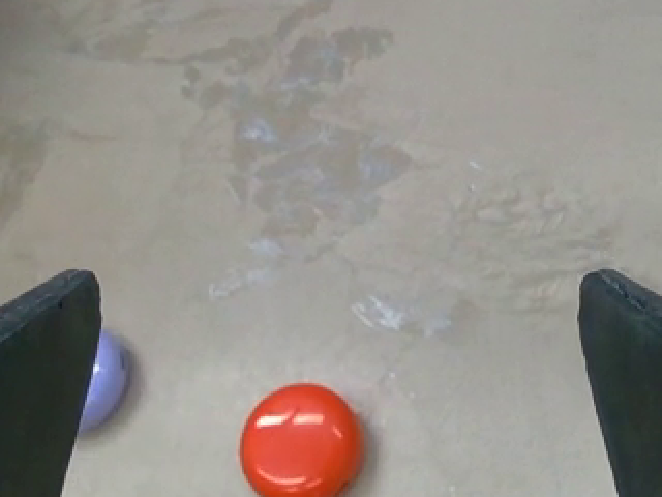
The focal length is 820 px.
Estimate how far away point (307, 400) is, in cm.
32.0
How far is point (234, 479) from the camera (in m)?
0.337
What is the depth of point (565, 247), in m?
0.346
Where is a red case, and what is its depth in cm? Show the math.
Location: (301, 448)
Endpoints: (256, 492), (347, 402)
Apparent size = sqrt((347 - 256)^2 + (492 - 402)^2) = 128 px
True size ≈ 4.8 cm
Distance = focal length * true size / apparent size = 820 * 4.8 / 128 = 30.8 cm
